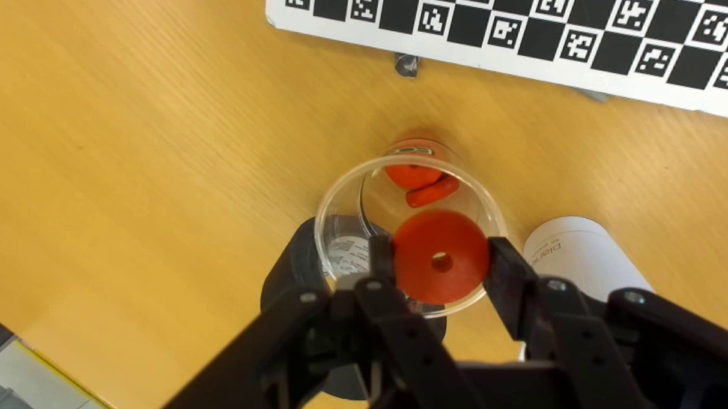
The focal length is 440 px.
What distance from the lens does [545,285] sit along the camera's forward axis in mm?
127

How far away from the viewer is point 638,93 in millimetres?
246

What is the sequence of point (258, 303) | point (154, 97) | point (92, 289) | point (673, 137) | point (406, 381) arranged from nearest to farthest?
point (406, 381) < point (673, 137) < point (154, 97) < point (258, 303) < point (92, 289)

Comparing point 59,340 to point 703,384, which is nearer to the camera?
point 703,384

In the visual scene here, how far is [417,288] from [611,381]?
8.4cm

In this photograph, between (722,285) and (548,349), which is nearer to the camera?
(548,349)

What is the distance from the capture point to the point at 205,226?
0.379 m

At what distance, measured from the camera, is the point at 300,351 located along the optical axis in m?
0.107

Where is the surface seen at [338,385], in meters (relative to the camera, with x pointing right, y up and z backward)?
(-0.015, -0.108, -0.261)

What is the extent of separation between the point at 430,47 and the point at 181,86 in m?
0.184

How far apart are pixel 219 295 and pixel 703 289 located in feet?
1.289

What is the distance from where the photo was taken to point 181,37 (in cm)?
30.3

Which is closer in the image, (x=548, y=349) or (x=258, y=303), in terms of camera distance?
(x=548, y=349)

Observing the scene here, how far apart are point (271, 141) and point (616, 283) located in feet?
0.783

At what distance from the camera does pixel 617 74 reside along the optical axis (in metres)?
0.244

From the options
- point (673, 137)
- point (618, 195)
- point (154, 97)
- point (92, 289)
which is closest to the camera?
point (673, 137)

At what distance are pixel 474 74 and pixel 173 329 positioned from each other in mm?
385

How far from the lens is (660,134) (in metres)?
0.274

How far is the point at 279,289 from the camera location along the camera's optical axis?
0.903 ft

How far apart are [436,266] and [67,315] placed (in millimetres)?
484

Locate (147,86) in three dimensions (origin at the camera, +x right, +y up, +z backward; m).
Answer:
(-0.161, 0.088, -0.326)

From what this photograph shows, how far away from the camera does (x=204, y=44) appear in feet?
0.992

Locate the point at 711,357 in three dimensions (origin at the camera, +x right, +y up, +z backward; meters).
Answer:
(0.076, -0.034, -0.097)
